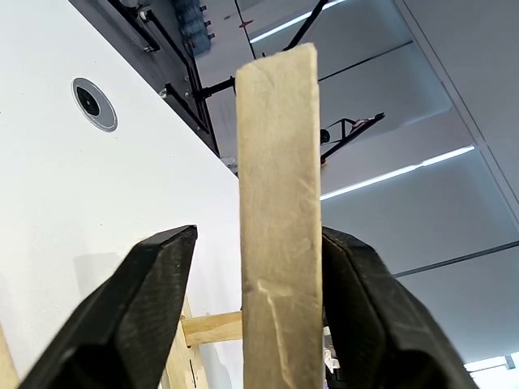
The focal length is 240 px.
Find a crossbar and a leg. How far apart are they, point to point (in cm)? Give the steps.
Crossbar: pixel (212, 327), depth ≈ 26.0 cm
Leg: pixel (280, 203), depth ≈ 7.1 cm
Offset in the image plane ≈ 13.5 cm
Depth offset = 26.0 - 7.1 = 18.9 cm
Distance = sqrt(offset in the image plane^2 + depth offset^2) = sqrt(13.5^2 + 18.9^2) = 23.2 cm
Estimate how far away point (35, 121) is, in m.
0.200
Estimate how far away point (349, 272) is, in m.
0.066
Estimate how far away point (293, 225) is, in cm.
6.9
